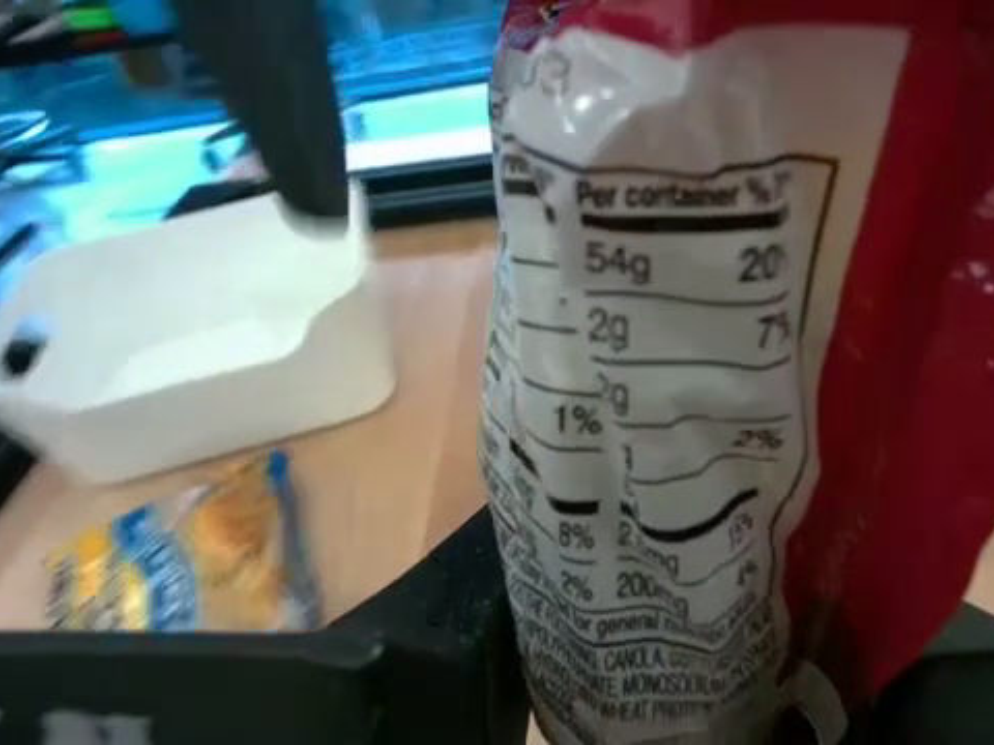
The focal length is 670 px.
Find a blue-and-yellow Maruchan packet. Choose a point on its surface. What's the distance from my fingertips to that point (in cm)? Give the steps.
Where the fingertips would meet: at (627, 496), depth ≈ 11.0 cm
Blue-and-yellow Maruchan packet: at (193, 565), depth ≈ 27.8 cm
Forward = object depth - fingertip depth = 27.8 - 11.0 = 16.8 cm
Right of the fingertips ≈ -16.6 cm
Down from the fingertips ≈ 5.9 cm
Total distance = sqrt(forward^2 + right^2 + down^2) = sqrt(16.8^2 + (-16.6)^2 + 5.9^2) = 24.3 cm
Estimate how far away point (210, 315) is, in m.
0.45
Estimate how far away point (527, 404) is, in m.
0.06
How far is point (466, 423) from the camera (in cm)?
36.1
